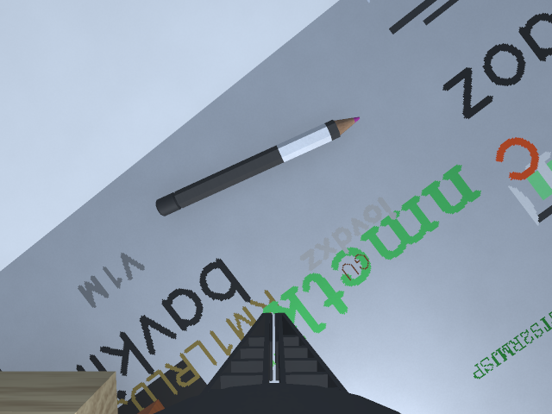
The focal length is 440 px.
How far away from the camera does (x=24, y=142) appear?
230mm

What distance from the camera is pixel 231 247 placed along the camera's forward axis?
0.227m

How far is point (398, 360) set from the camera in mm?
225

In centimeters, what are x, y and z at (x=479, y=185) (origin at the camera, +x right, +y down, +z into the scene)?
(10.0, -1.0, 21.8)

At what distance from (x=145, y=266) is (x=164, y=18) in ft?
0.414

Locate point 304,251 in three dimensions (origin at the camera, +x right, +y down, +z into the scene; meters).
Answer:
(0.014, 0.022, 0.225)

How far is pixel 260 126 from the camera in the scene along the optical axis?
8.75 inches

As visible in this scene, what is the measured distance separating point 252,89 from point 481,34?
0.114 meters

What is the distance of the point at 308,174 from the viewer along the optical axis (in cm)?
22.2

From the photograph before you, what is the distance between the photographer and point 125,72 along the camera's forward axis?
0.225 metres

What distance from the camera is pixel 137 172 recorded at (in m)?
0.227

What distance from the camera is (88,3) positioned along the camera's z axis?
22.4cm

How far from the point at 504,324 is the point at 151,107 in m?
0.208

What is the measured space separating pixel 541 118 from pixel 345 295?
128 mm
